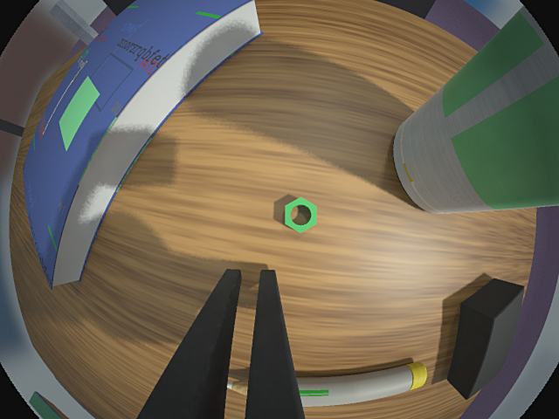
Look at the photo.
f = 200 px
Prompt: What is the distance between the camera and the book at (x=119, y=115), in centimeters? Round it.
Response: 7 cm or so.

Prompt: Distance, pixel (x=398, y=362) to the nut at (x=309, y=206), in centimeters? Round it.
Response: My estimate is 11 cm.

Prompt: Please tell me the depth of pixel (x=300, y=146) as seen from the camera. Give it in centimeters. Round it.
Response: 9 cm from the camera.

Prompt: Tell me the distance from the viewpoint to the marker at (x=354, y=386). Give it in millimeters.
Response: It's about 67 mm away.

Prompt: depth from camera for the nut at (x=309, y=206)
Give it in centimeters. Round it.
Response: The camera is 8 cm from the nut at (x=309, y=206).

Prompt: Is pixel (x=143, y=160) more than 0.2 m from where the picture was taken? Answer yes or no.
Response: no

